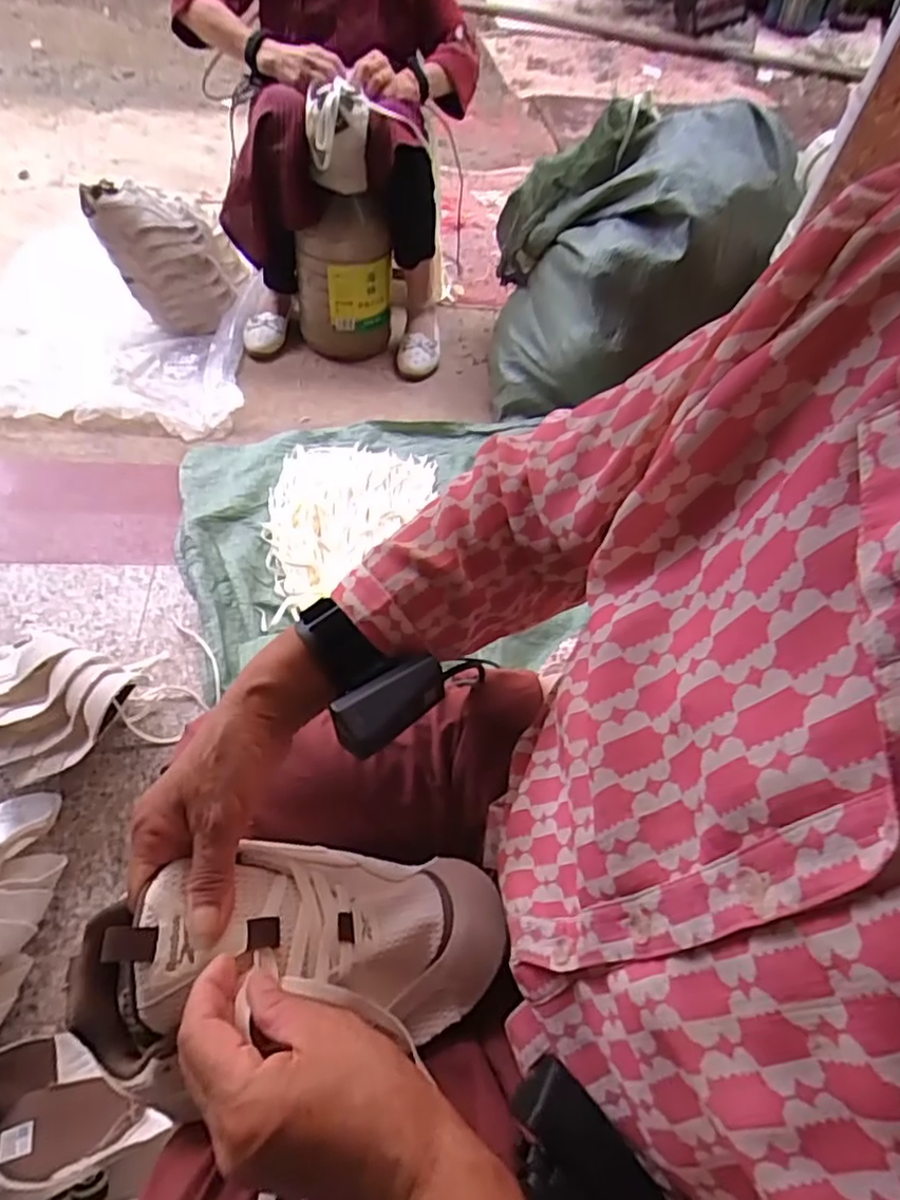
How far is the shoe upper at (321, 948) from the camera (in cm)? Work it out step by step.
Edges: (66, 1025), (497, 891)
Physical size ≈ 25.9 cm
Apparent size = √((497 − 66)² + (1025 − 891)²) = 451 px
Focal length ≈ 670 px
Distance = focal length × physical size ÷ apparent size = 670 × 25.9 ÷ 451 = 38.5 cm
